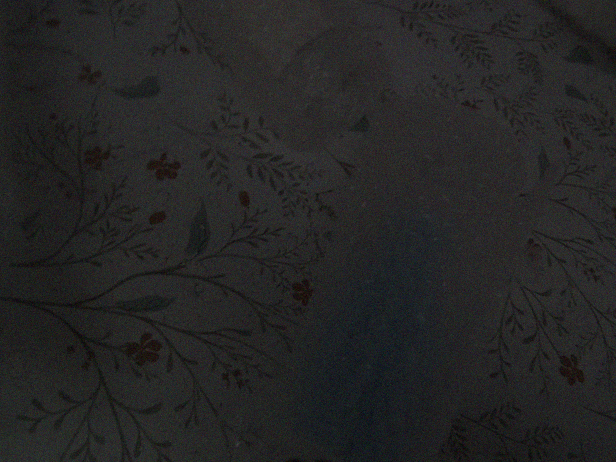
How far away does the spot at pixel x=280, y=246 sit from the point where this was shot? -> Maybe 22.8 cm.
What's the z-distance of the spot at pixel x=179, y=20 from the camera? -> 26.3 cm.
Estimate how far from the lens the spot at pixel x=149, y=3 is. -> Its depth is about 26.2 cm.
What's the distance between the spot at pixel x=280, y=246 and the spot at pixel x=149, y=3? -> Roughly 17.2 cm.
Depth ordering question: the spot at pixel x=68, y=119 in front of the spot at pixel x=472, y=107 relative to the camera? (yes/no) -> Yes
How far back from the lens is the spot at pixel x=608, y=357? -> Looks like 25.4 cm.
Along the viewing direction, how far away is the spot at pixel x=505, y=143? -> 28.1 cm or so.
